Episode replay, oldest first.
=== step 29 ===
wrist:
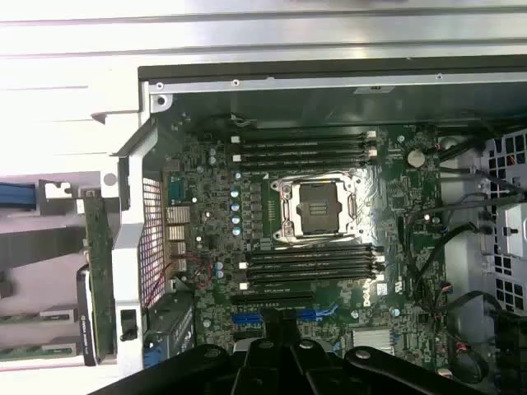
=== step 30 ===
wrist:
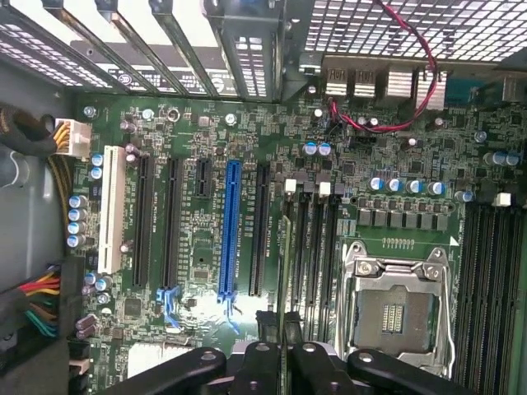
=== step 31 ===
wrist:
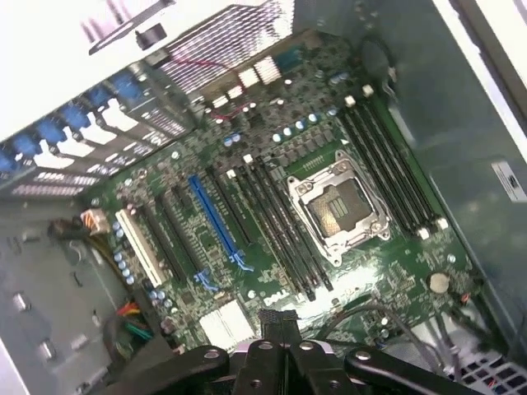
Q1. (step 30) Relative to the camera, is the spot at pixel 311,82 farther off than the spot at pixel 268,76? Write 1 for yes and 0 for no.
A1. 1

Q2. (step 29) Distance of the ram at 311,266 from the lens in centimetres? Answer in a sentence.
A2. Measured from the camera, the ram at 311,266 is 36.0 centimetres away.

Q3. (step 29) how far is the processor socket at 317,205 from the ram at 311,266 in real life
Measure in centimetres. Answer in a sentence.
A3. The estimated distance from the processor socket at 317,205 to the ram at 311,266 is 6.8 centimetres.

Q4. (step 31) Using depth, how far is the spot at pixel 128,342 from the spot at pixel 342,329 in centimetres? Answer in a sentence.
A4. A string stretched from the spot at pixel 128,342 to the spot at pixel 342,329 would measure 20.8 centimetres.

